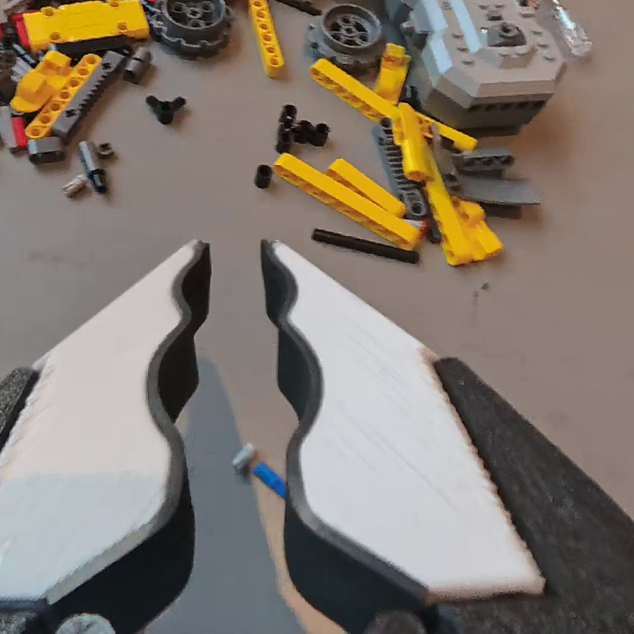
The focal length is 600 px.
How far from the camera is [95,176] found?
0.244m

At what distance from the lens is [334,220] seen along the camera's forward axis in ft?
0.883

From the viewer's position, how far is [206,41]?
283 millimetres

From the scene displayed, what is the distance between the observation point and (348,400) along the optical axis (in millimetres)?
90

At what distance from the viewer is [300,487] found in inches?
2.99

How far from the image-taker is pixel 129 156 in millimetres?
259

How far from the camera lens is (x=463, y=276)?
272mm

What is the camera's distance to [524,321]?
10.58 inches

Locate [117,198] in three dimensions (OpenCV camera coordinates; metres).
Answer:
(-0.088, -0.052, 0.250)

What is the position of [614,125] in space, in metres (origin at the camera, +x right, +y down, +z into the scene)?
(0.150, -0.100, 0.329)

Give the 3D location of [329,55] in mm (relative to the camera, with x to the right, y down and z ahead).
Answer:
(4, -130, 295)

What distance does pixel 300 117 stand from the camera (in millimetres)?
289
